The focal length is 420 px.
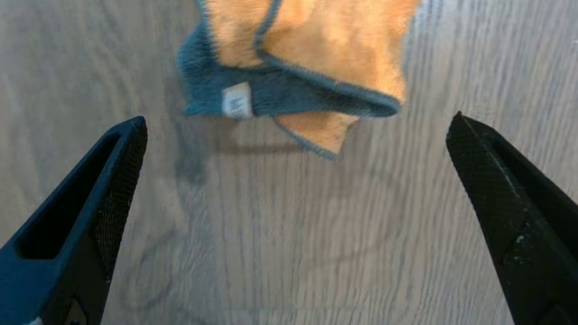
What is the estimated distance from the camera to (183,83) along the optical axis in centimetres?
27.2

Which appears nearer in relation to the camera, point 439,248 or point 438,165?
point 438,165

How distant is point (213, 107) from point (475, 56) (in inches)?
6.86

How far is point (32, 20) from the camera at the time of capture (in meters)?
0.248

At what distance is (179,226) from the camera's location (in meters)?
0.324

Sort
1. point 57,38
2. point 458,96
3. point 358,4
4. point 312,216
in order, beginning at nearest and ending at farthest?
point 358,4 < point 57,38 < point 458,96 < point 312,216

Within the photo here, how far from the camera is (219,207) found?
318 mm

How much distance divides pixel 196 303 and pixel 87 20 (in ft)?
0.796

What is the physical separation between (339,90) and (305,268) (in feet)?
0.621

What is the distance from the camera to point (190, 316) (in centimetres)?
36.9

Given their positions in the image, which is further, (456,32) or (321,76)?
(456,32)

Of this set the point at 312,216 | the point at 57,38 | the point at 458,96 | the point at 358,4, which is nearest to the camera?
the point at 358,4

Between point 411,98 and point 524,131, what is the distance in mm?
90

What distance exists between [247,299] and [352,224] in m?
0.115

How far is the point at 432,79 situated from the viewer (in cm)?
28.3

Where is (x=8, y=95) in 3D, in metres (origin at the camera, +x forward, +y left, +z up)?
(0.268, 0.190, 0.045)

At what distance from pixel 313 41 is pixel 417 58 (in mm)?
96

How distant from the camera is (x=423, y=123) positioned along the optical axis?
11.70 inches

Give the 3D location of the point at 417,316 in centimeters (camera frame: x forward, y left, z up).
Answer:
(38.5, -11.4, -13.8)

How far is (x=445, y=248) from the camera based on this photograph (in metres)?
0.351

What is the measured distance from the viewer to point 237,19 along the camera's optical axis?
0.228m

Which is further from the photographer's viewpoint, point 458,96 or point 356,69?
point 458,96

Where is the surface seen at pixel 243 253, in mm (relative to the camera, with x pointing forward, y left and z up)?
(340, 38, -73)
